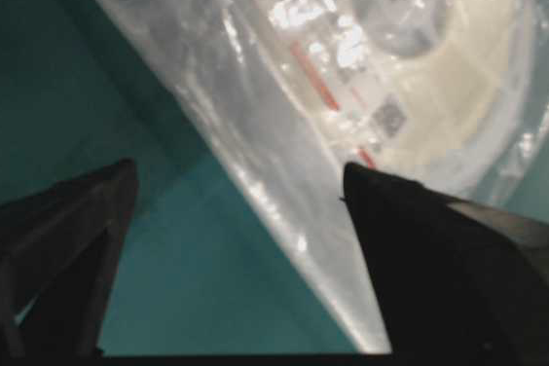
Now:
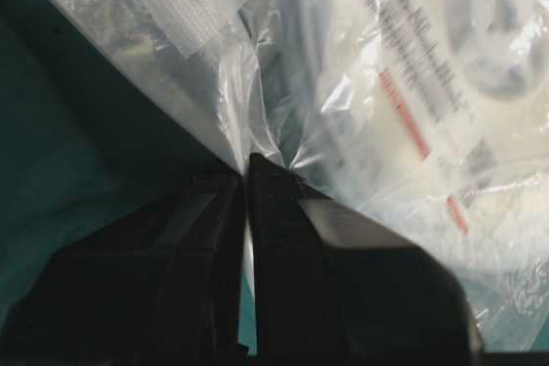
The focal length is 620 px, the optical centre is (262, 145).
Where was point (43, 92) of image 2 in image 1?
[66, 27]
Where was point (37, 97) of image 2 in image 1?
[62, 30]
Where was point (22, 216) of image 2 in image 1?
[51, 121]
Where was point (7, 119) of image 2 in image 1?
[40, 45]
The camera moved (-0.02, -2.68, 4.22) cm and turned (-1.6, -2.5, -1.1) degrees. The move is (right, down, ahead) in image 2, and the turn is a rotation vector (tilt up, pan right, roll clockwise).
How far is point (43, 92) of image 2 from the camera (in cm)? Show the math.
Match in image 1: (66, 27)
Lens distortion: small
With the camera's turn undone = (66, 27) rotated by (1.6, 2.5, 1.1) degrees = (97, 7)
Parallax in y = 7 - 92 = -85 px
Pixels from centre = 7 - 145 = -138 px
Depth = (focal length * move down - pixels from centre * move ahead) / parallax = (620 * (-2.68) - (-138) * 4.22) / (-85) = (-1661.6 - (-582.36)) / (-85) = -1079.24 / (-85) = 12.7 cm
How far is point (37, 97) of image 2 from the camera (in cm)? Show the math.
Match in image 1: (62, 30)
Lens distortion: small
With the camera's turn undone = (62, 30) rotated by (1.6, 2.5, 1.1) degrees = (93, 10)
Parallax in y = 10 - 97 = -87 px
Pixels from centre = 10 - 145 = -135 px
Depth = (focal length * move down - pixels from centre * move ahead) / parallax = (620 * (-2.68) - (-135) * 4.22) / (-87) = (-1661.6 - (-569.7)) / (-87) = -1091.9 / (-87) = 12.6 cm
